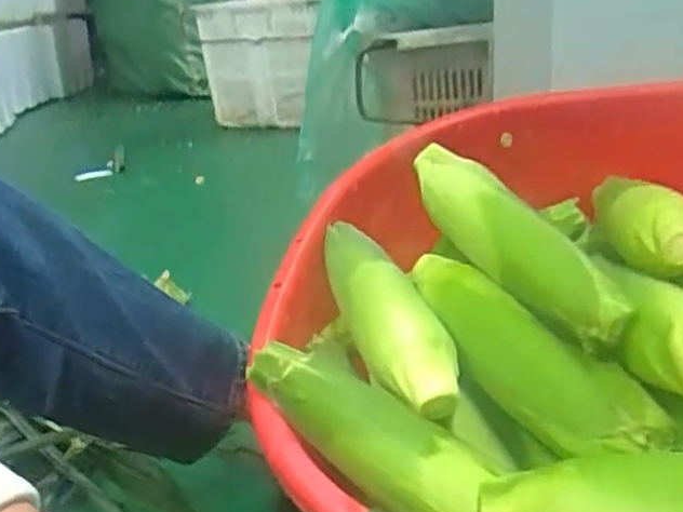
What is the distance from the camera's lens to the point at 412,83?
3.372 feet

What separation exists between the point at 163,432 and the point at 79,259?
0.144 meters

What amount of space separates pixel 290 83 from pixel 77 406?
68.24 inches

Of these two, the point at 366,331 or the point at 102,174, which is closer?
the point at 366,331

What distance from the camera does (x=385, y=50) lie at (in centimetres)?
101.9

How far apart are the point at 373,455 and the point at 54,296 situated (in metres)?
0.243

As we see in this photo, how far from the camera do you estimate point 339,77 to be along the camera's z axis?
0.996m

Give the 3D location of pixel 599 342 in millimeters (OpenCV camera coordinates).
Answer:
(158, 54, 449)

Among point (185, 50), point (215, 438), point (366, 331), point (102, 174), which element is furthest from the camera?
point (185, 50)

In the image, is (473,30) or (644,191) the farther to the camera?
(473,30)

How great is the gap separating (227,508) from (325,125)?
23.24 inches

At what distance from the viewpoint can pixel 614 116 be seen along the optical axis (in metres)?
0.670

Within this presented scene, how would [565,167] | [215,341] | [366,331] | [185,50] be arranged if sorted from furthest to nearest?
1. [185,50]
2. [565,167]
3. [215,341]
4. [366,331]

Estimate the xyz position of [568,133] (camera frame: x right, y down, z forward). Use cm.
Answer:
(21.4, -11.5, 69.5)

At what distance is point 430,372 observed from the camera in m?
0.435

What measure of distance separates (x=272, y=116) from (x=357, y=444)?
1.964 meters

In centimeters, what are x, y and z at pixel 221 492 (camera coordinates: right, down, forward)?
(-11.6, 22.8, 68.9)

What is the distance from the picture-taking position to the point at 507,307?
472mm

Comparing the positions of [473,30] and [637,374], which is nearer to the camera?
[637,374]

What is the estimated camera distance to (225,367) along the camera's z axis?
2.034 feet

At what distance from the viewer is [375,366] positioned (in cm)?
46.1

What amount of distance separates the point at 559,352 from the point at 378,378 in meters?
0.111

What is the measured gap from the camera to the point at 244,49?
2067 mm
